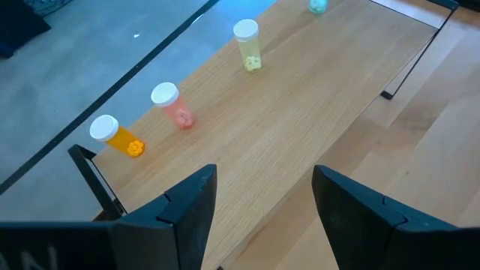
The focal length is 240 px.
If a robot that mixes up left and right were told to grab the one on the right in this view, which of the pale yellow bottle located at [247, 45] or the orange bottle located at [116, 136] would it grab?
the orange bottle
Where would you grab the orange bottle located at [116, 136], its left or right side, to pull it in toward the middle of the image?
right
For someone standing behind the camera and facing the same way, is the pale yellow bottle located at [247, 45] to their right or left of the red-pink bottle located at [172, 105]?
right
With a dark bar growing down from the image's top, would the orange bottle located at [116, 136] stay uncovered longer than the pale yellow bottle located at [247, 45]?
yes
